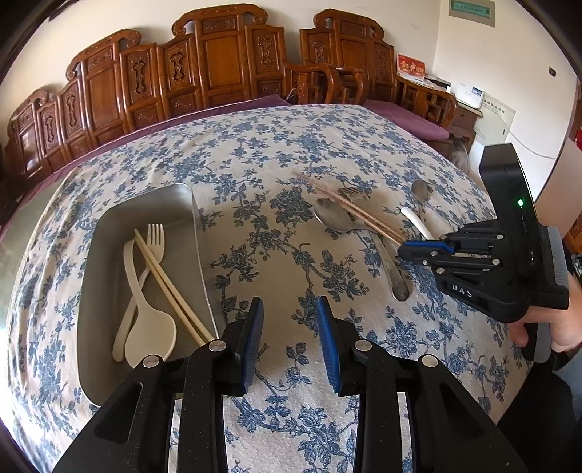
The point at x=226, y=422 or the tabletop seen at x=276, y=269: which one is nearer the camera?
point at x=226, y=422
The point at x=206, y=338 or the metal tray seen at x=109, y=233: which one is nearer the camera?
point at x=206, y=338
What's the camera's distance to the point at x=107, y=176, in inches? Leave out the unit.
13.6
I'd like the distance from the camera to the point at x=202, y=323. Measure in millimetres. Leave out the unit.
171
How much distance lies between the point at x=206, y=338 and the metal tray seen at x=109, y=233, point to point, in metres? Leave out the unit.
0.169
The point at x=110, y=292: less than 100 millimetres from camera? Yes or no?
No.
